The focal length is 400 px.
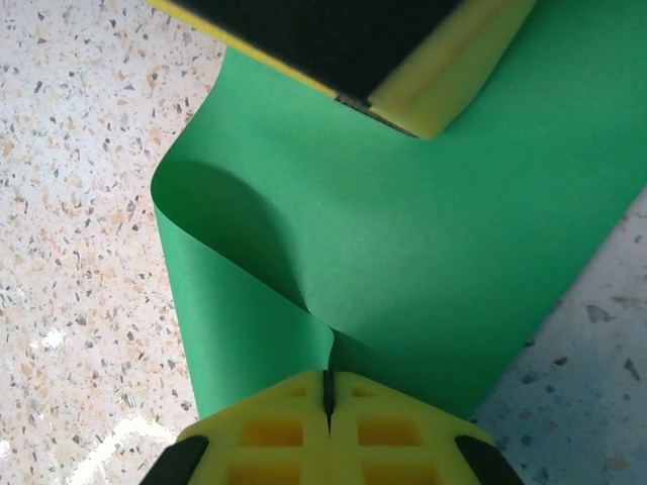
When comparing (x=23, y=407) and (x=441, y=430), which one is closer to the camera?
(x=441, y=430)

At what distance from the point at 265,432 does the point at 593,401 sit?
65 mm

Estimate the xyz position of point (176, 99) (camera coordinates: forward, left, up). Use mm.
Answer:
(109, 41, 41)

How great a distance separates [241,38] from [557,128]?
0.067 metres

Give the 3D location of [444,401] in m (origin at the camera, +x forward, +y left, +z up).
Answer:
(0.087, -0.026, -0.034)

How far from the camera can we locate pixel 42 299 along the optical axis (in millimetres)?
131

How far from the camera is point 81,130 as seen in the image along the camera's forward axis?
12.2 cm

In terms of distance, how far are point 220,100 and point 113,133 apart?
0.039 metres

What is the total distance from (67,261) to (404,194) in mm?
109

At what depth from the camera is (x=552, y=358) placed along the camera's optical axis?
3.17 inches

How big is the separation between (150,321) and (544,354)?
0.337ft

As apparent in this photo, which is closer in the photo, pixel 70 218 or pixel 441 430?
pixel 441 430

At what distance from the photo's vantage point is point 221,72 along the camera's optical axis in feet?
0.338

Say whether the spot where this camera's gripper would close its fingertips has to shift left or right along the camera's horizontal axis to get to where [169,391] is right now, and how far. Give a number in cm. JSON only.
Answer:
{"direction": "left", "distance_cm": 4.7}

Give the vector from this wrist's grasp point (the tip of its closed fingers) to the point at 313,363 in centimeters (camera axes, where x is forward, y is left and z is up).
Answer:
(0.4, 0.4, 0.6)

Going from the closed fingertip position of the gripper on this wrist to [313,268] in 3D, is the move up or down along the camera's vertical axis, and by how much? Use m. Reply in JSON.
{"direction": "up", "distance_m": 0.029}

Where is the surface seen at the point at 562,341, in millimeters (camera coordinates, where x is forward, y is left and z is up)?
(80, -48, -19)

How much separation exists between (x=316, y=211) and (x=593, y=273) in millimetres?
59

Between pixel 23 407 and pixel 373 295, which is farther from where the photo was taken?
pixel 23 407

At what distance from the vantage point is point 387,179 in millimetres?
89

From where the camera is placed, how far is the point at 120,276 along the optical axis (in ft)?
0.391

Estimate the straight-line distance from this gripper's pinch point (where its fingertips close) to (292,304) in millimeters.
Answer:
23

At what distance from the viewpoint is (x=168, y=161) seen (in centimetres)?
10.8

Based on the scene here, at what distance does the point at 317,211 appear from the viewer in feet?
0.312

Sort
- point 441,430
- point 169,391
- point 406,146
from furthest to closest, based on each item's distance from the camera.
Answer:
point 169,391 → point 406,146 → point 441,430

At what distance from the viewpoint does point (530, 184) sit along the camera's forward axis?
0.261 feet

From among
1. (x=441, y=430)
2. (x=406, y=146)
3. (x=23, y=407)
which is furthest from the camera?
(x=23, y=407)
